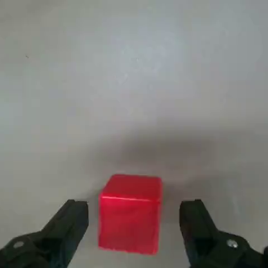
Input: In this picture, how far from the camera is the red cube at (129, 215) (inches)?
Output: 6.3 inches
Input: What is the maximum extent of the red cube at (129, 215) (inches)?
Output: 2.6 inches
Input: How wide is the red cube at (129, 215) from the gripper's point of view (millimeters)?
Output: 47 millimeters
